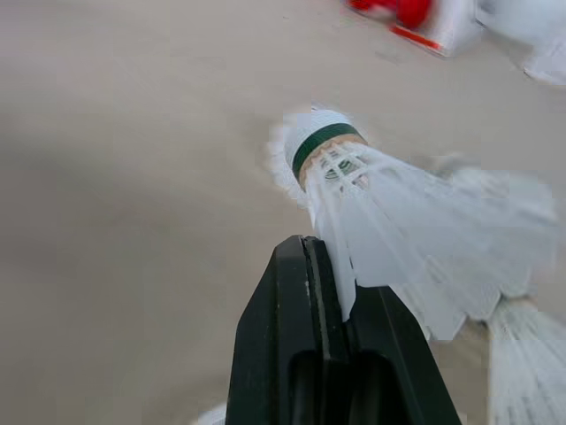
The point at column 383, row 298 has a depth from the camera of 0.066 m.
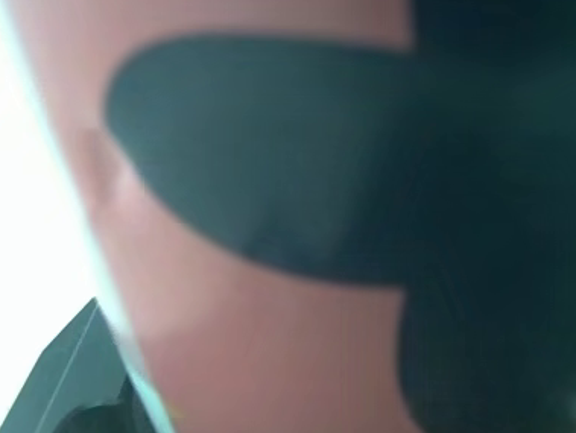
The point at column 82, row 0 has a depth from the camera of 0.051 m.
